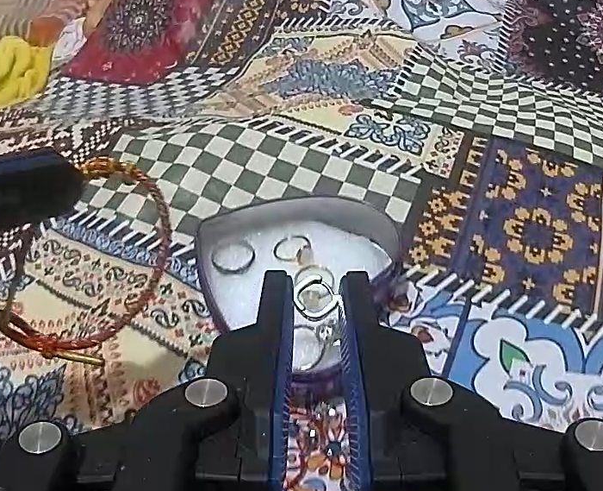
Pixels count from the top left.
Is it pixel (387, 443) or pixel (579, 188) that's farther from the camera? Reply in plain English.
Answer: Pixel (579, 188) is deeper.
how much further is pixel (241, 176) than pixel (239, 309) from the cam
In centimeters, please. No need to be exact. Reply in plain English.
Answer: 8 cm behind.
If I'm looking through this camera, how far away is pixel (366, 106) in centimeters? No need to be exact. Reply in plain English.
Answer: It's roughly 36 cm from the lens.
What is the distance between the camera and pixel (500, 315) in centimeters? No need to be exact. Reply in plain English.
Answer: About 26 cm.
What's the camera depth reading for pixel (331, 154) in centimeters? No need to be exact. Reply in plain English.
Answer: Around 32 cm.
